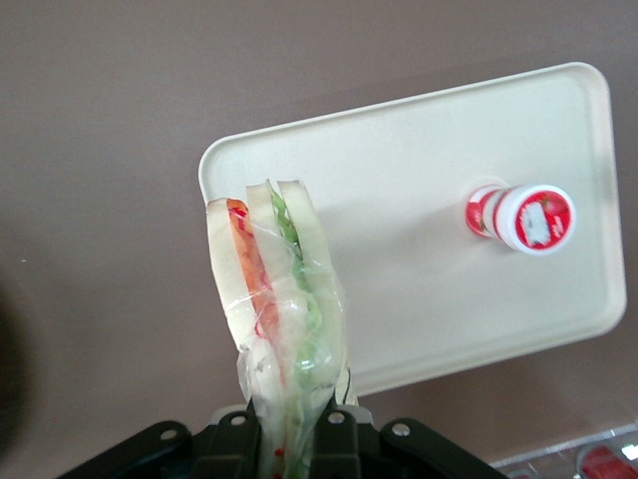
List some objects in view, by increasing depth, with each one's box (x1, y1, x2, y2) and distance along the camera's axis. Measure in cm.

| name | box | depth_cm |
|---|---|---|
| red and white bottle | [466, 185, 576, 255] | 27.1 |
| white rectangular tray | [199, 63, 626, 394] | 34.6 |

